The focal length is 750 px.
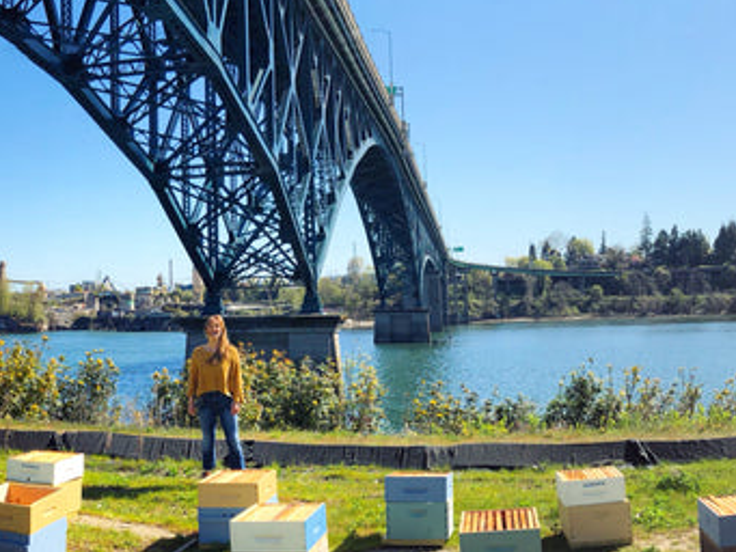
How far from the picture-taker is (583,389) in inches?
600

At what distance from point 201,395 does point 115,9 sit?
1337cm

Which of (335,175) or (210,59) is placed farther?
(335,175)

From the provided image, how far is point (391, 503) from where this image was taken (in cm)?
802

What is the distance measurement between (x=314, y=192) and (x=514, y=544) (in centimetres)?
2777

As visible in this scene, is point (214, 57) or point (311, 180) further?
point (311, 180)

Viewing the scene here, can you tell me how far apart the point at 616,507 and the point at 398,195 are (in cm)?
5520

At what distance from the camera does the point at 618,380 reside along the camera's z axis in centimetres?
3467

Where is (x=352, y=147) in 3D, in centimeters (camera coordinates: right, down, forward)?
(-69, -659, 3930)

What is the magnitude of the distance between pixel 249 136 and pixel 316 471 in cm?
1475

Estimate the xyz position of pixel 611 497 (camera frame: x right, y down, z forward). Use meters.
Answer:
(2.54, 2.30, 7.46)

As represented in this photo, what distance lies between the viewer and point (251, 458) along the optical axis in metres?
11.8

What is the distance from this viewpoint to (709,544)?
610 cm

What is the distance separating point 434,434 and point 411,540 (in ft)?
22.2

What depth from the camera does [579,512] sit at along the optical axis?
7488 mm

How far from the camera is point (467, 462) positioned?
1181 centimetres

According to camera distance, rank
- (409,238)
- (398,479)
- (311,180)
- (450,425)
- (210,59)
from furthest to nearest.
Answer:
(409,238), (311,180), (210,59), (450,425), (398,479)

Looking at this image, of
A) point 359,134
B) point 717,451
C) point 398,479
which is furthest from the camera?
point 359,134

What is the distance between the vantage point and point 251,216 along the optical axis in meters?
28.3

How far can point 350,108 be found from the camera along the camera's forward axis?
3931 cm

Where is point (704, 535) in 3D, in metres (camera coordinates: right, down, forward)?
(2.98, 2.30, 6.24)

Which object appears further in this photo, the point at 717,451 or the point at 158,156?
the point at 158,156

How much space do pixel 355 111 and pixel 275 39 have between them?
13473mm
